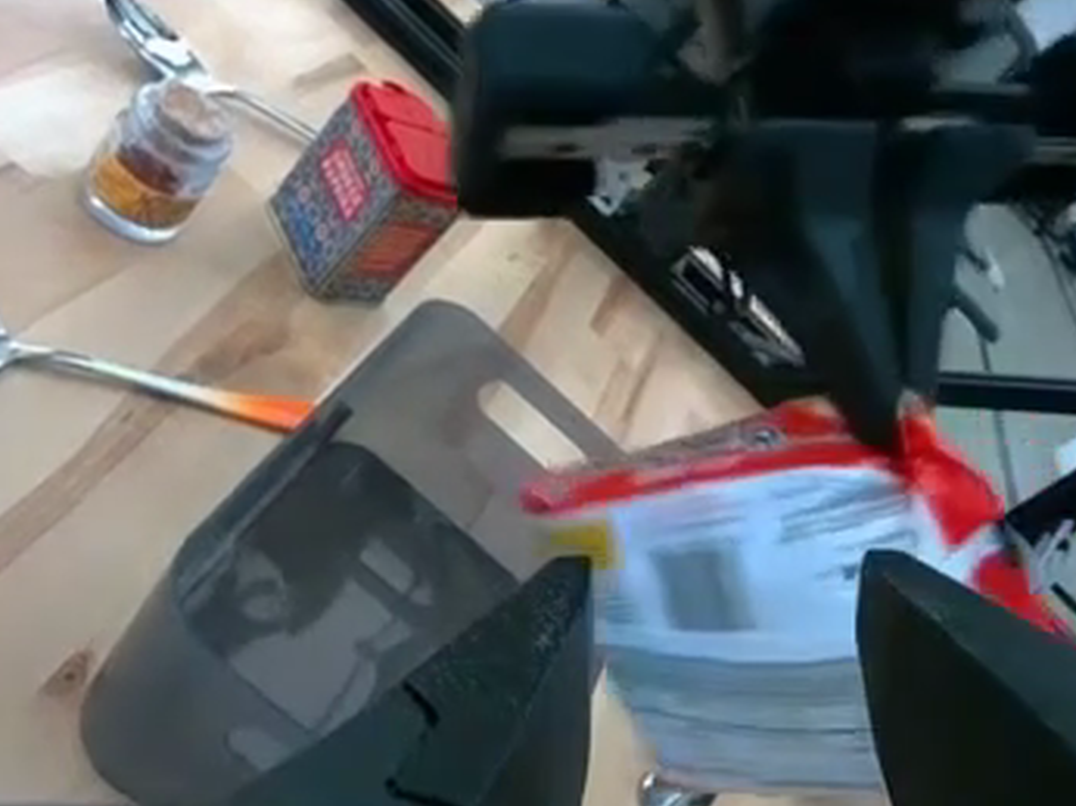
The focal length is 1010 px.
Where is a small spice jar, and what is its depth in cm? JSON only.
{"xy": [166, 147], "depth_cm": 38.4}
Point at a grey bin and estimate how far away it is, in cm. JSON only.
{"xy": [365, 546], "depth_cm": 39.9}
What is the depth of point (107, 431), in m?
0.349
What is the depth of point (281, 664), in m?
0.343
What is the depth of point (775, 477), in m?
0.236
